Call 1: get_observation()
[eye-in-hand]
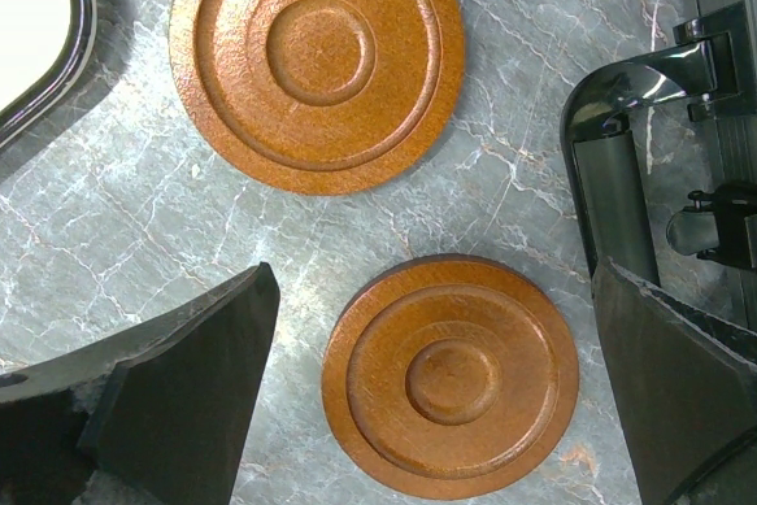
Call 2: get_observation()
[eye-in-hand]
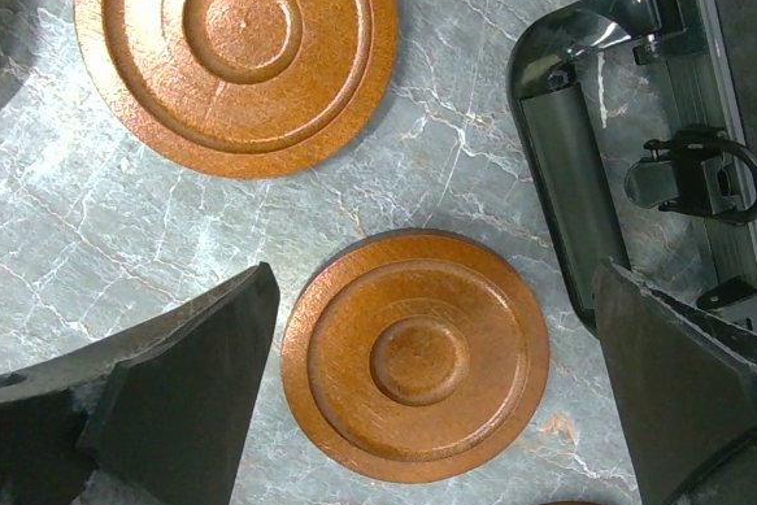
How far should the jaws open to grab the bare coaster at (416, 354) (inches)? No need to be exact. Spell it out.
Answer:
four inches
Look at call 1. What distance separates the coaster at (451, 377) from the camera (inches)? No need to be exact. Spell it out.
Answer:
ten inches
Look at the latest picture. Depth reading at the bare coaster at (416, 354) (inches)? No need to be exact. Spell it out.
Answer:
nine inches
